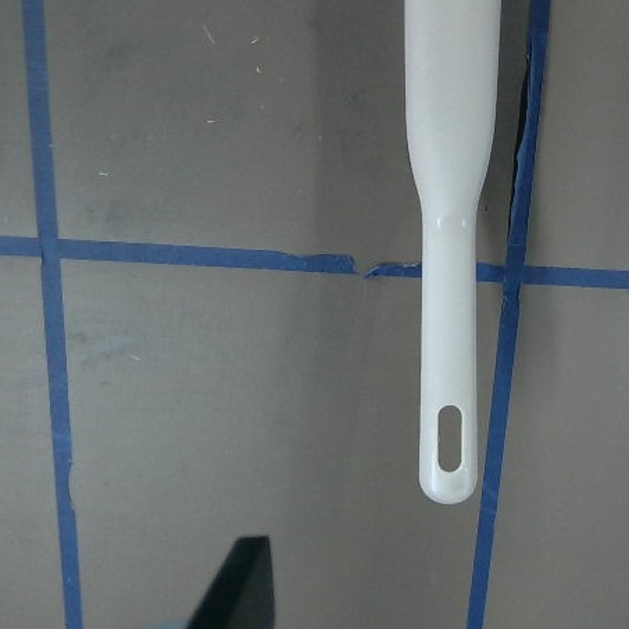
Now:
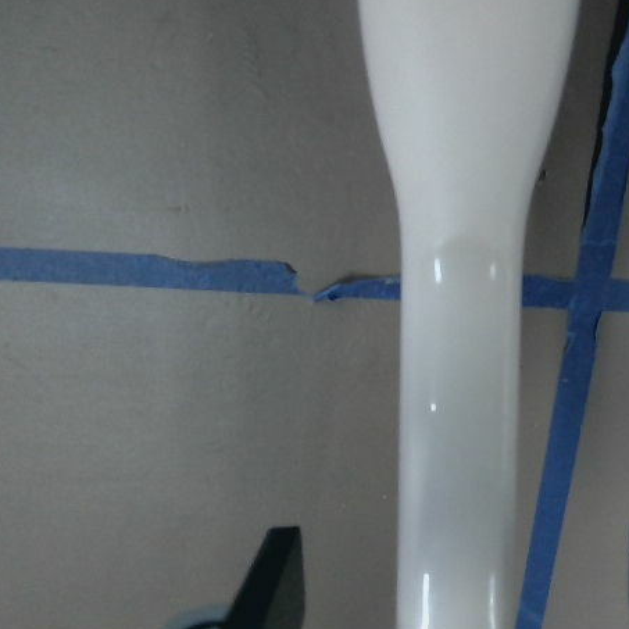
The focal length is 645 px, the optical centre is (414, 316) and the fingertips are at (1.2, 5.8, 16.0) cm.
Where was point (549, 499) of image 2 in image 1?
[498, 403]
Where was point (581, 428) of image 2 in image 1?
[514, 355]
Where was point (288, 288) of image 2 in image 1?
[349, 270]
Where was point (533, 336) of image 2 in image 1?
[484, 299]
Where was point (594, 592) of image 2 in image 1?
[527, 473]
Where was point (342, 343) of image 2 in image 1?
[377, 303]
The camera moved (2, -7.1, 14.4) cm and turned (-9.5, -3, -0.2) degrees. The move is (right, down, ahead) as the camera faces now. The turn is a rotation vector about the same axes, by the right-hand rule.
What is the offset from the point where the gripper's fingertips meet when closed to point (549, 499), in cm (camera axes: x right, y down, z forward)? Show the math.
Same point in image 1: (498, 403)
Lens distortion: small
With the camera's turn undone = (498, 403) rotated by (9.5, 3, 0.2) degrees = (532, 296)
Parallax in y = 296 − 499 = -203 px
Pixels from centre = 296 − 316 = -20 px
Depth = (focal length × move down − pixels from centre × move ahead) / parallax = (645 × (-7.1) − (-20) × 14.4) / (-203) = (-4579.5 − (-288)) / (-203) = -4291.5 / (-203) = 21.1 cm
Right of the camera = (x − centre x) × depth / focal length = (549 − 414) × 21.1 / 645 = 4.4 cm
Down from the camera = (y − centre y) × depth / focal length = (499 − 316) × 21.1 / 645 = 6.0 cm
Offset = (right, down, depth) − fingertips = (4.4, 6.0, 21.1) − (1.2, 5.8, 16.0) = (3.2, 0.2, 5.1) cm
Between the fingers? no
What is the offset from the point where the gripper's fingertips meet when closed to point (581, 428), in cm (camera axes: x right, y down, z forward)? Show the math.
Same point in image 1: (514, 355)
Lens distortion: small
With the camera's turn undone = (514, 355) rotated by (9.5, 3, 0.2) degrees = (549, 248)
Parallax in y = 248 − 428 = -180 px
Pixels from centre = 248 − 316 = -68 px
Depth = (focal length × move down − pixels from centre × move ahead) / parallax = (645 × (-7.1) − (-68) × 14.4) / (-180) = (-4579.5 − (-979.2)) / (-180) = -3600.3 / (-180) = 20.0 cm
Right of the camera = (x − centre x) × depth / focal length = (581 − 414) × 20.0 / 645 = 5.2 cm
Down from the camera = (y − centre y) × depth / focal length = (428 − 316) × 20.0 / 645 = 3.5 cm
Offset = (right, down, depth) − fingertips = (5.2, 3.5, 20.0) − (1.2, 5.8, 16.0) = (4.0, -2.3, 4.0) cm
Between the fingers? no
